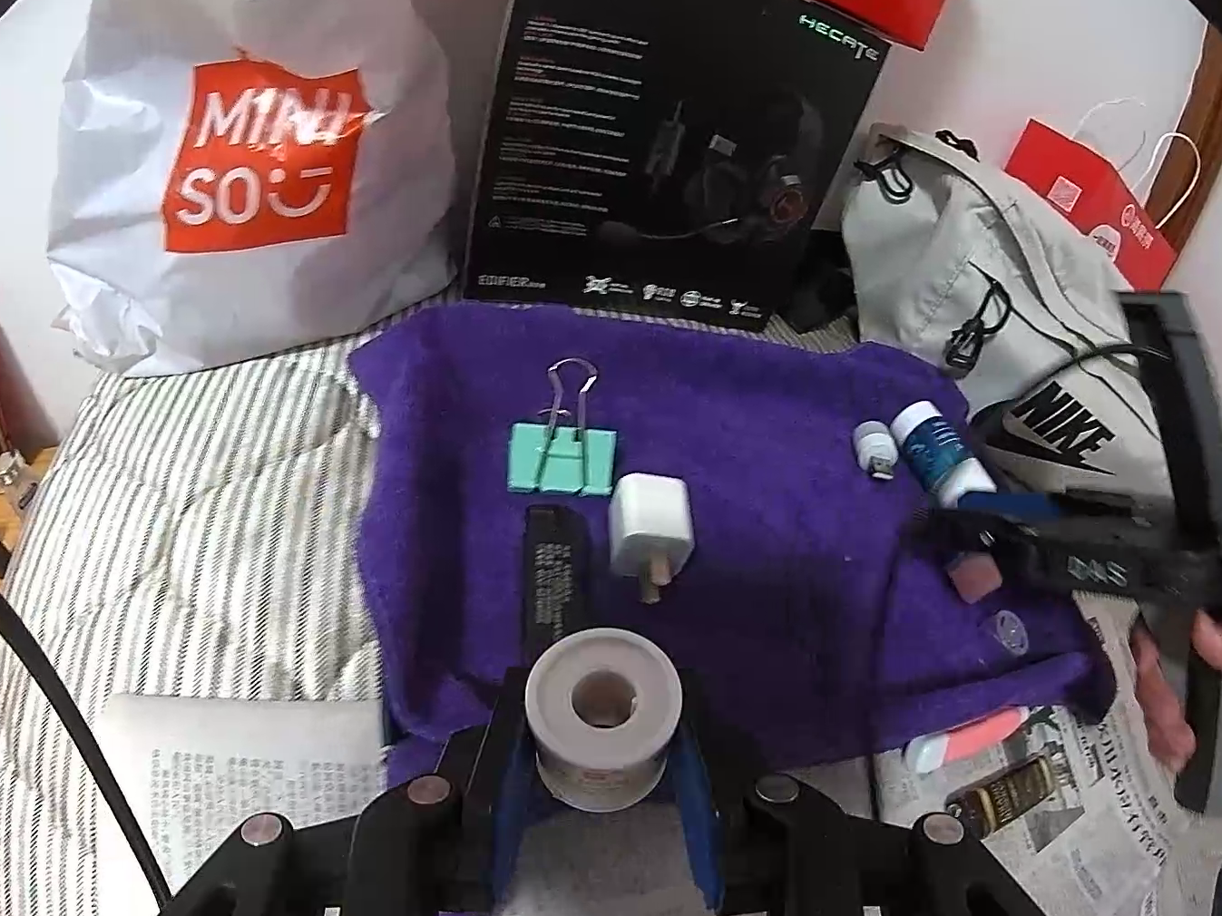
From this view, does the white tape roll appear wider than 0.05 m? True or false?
false
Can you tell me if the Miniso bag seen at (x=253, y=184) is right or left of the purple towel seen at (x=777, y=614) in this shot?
left
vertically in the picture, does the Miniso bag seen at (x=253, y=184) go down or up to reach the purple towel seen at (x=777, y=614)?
down
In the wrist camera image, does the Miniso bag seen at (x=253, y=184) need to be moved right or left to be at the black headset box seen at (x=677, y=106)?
right
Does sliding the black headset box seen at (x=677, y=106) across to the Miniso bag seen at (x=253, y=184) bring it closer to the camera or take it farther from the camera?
closer
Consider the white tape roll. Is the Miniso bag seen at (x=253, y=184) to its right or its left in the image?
left
